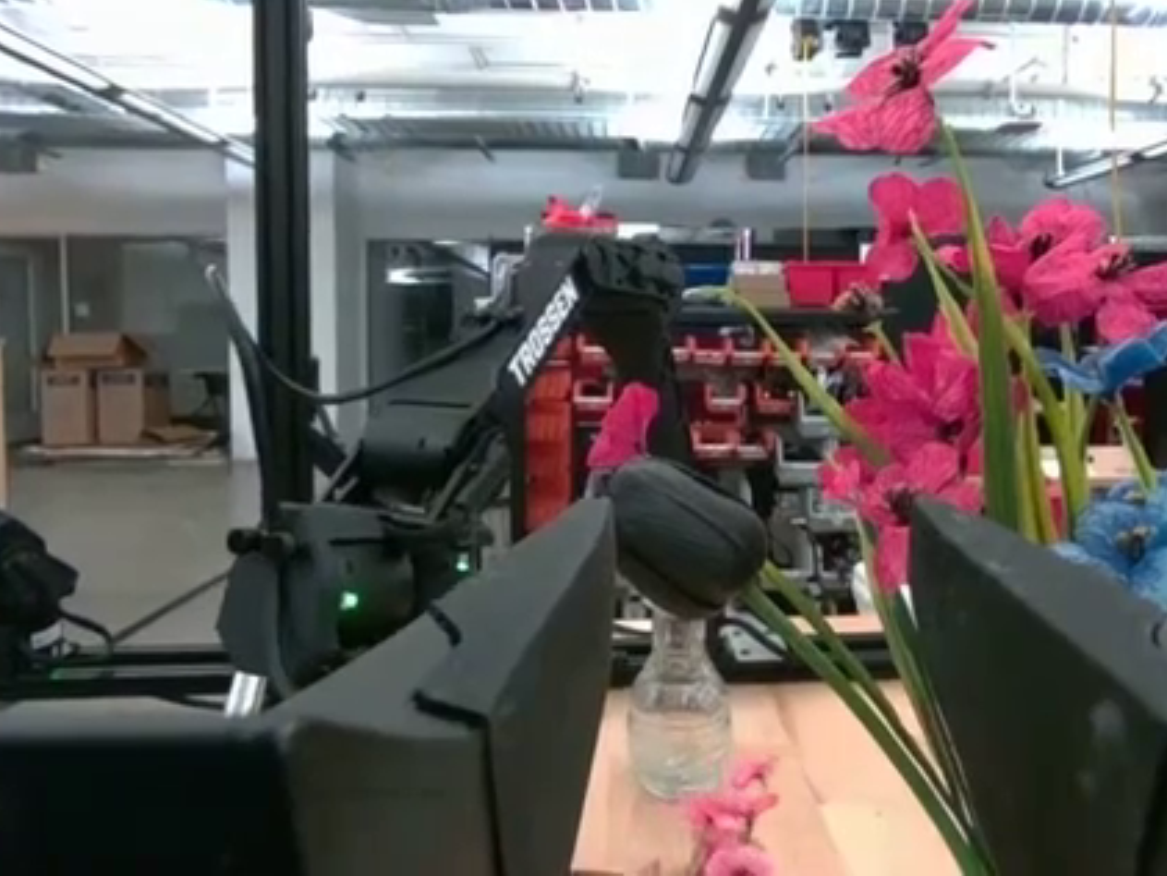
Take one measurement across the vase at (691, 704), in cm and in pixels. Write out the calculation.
Real size ≈ 6.6 cm
Endpoints: (630, 704), (727, 704)
Apparent size = 727 - 630 = 97 px
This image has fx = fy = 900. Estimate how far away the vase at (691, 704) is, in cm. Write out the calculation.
Distance from the camera = focal length * real size / apparent size = 900 * 6.6 / 97 = 61.2 cm
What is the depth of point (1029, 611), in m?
0.075
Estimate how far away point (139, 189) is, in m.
5.246
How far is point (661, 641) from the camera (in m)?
0.629
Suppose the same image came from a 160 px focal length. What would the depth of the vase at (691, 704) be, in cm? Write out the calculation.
Distance from the camera = focal length * real size / apparent size = 160 * 6.6 / 97 = 10.9 cm
